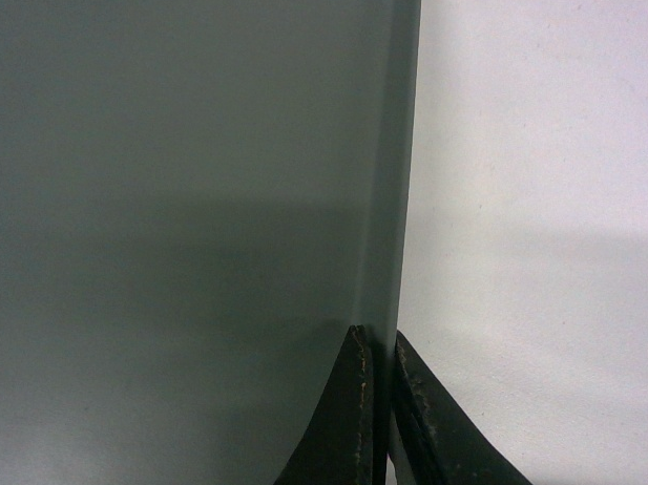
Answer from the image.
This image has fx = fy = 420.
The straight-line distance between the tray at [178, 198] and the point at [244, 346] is 4.7 cm.
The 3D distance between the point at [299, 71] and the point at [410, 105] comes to 3.7 cm.
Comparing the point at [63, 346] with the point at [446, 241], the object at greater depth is the point at [446, 241].
